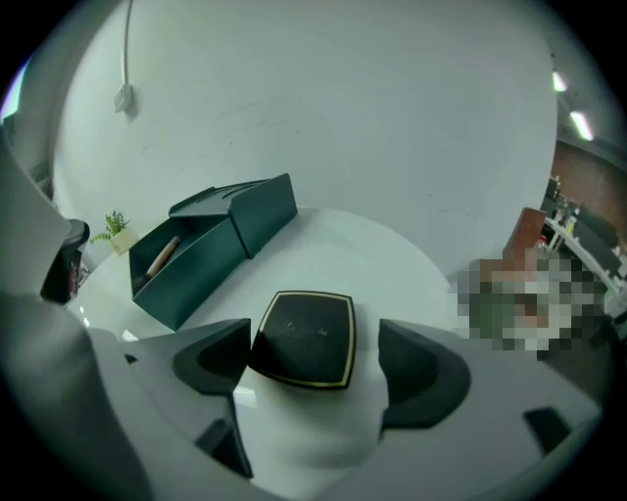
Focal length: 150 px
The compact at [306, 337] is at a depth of 0.089m.
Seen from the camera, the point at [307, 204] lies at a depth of 0.432m.
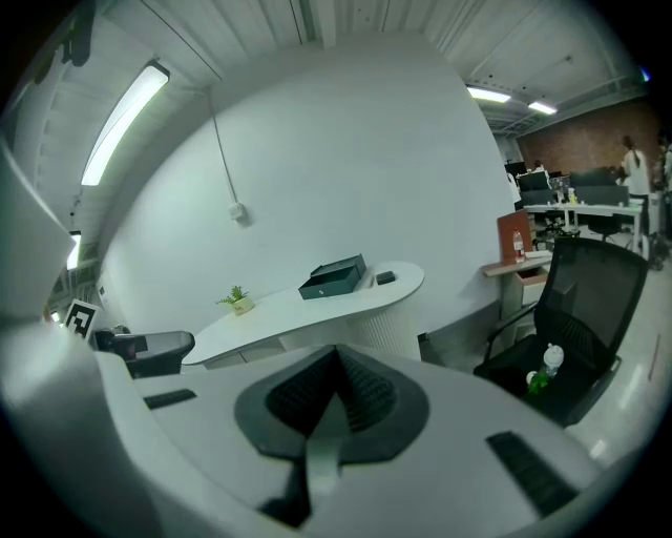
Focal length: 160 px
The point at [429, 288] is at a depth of 0.981m.
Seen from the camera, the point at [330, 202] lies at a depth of 0.880m.
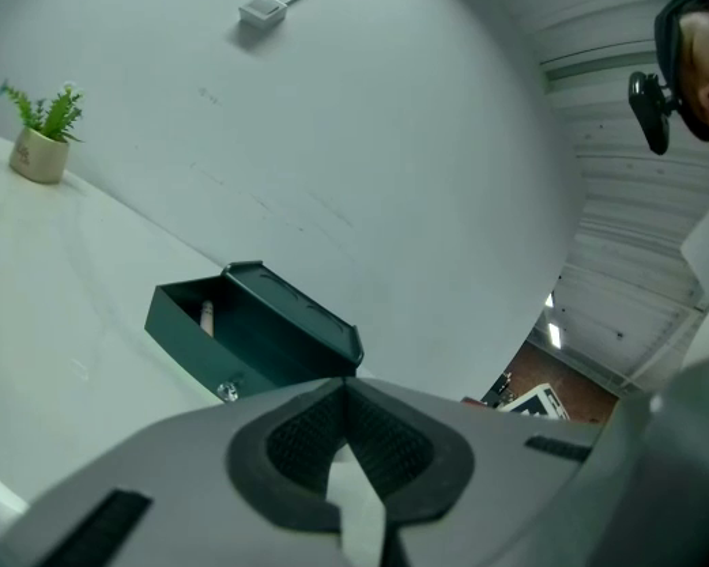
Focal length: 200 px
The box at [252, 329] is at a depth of 0.295m.
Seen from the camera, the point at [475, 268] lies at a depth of 0.752m.
